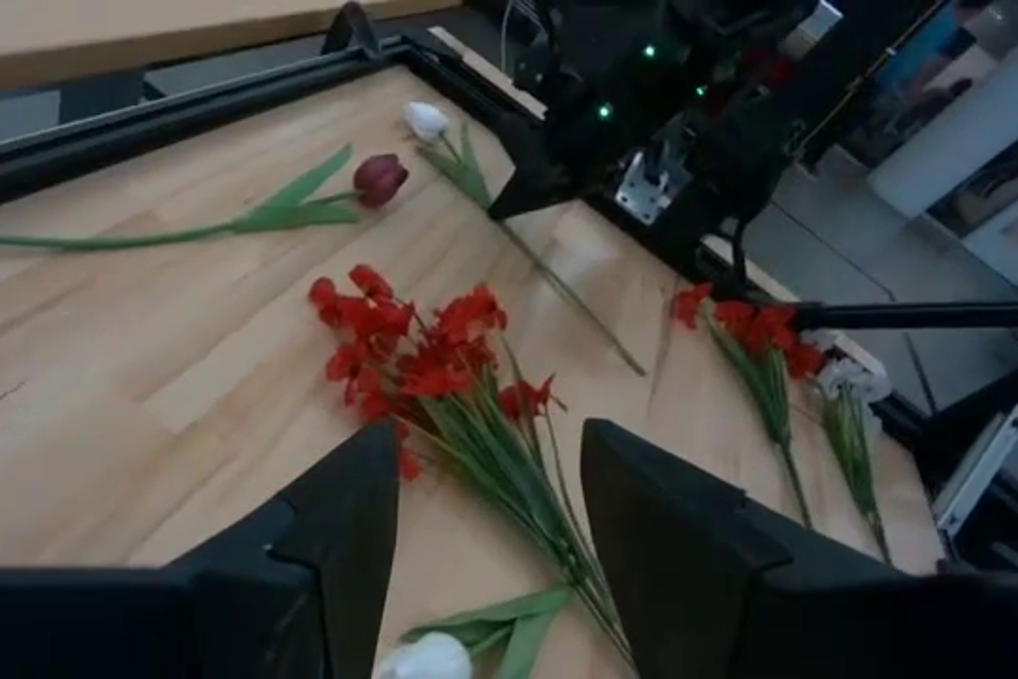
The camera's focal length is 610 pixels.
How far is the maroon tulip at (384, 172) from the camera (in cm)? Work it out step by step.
Actual size ≈ 4.5 cm
Endpoints: (358, 199), (399, 158)
Size in pixels = √((399 - 358)² + (199 - 158)²) = 58 px
Depth = focal length · actual size / size in pixels = 610 · 4.5 / 58 = 47.3 cm
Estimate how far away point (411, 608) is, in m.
0.284
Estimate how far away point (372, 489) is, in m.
0.079
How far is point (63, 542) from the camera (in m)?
0.233
